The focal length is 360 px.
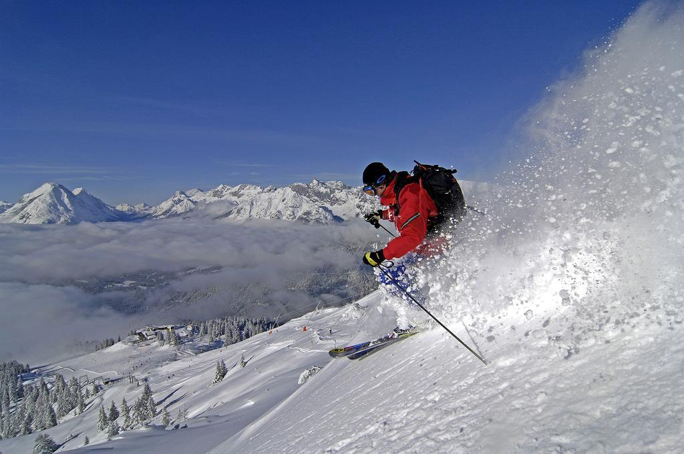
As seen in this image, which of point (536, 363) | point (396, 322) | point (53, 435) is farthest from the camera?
point (53, 435)

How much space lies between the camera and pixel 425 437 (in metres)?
3.83

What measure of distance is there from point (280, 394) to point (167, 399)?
61.9m

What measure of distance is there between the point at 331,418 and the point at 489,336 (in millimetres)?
3195

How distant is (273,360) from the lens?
158ft

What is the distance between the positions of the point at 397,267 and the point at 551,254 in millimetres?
4664

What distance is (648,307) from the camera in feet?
12.0

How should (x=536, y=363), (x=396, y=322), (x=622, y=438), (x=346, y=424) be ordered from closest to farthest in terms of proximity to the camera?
(x=622, y=438)
(x=536, y=363)
(x=346, y=424)
(x=396, y=322)

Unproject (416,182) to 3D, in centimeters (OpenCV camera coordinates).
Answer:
(155, -93, 746)

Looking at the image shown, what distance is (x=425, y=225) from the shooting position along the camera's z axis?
7.04 m

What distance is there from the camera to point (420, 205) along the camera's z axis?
7145 millimetres

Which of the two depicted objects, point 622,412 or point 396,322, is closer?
point 622,412

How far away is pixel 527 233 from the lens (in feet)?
19.7

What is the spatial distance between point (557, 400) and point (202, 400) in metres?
53.0

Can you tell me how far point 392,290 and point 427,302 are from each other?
178 centimetres

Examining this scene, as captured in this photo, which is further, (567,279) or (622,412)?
(567,279)

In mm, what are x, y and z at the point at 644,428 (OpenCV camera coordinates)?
(2065, 1373, 2438)

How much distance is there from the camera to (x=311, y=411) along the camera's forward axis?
26.1ft

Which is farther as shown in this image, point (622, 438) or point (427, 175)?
point (427, 175)

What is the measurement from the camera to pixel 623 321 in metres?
3.68

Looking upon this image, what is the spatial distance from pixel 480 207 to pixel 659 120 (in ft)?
11.9

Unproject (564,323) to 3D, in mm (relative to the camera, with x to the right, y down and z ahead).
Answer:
(2643, 1145, 4242)

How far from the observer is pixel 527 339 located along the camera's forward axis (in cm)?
444
